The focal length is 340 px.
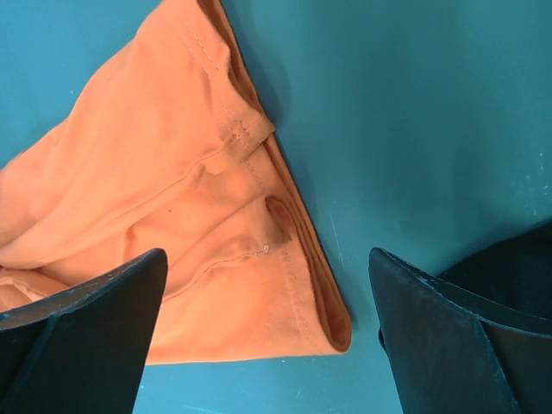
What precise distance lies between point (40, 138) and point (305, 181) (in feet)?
0.713

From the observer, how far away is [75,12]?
8.65 inches

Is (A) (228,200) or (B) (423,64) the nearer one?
(B) (423,64)

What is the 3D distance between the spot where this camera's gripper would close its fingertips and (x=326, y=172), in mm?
53

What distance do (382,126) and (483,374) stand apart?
109 millimetres

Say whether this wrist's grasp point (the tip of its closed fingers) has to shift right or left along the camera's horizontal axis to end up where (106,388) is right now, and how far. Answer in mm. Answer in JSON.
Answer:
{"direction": "left", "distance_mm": 45}

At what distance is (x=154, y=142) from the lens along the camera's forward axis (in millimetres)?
203

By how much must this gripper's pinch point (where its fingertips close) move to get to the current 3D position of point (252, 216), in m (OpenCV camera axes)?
(-0.009, -0.016, 0.028)

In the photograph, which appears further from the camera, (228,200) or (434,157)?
(228,200)

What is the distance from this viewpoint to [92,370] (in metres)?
0.088

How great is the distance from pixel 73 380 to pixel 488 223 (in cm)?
15.6

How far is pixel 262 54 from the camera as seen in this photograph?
0.168 metres

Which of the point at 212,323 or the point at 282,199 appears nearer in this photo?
the point at 282,199

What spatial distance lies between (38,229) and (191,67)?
21.7cm

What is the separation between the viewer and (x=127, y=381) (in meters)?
0.108

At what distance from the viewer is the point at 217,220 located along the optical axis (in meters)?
0.209

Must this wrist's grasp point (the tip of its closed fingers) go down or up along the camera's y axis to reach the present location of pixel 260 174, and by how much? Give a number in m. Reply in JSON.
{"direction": "up", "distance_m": 0.039}

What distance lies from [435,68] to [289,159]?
7.7 cm

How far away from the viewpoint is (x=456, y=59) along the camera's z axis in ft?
0.432

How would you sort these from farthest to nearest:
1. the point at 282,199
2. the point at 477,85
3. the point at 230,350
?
the point at 230,350 > the point at 282,199 > the point at 477,85

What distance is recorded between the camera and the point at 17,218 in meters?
0.309

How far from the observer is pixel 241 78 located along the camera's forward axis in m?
0.172

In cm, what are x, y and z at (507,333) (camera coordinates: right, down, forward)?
(4.4, 2.3, 6.3)

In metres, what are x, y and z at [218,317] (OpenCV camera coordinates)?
(-0.039, 0.073, 0.228)

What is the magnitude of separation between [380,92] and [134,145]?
0.147 meters

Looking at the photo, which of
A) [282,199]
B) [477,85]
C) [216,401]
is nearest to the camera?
[477,85]

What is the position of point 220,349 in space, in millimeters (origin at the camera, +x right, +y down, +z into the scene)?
(-38, 97, 233)
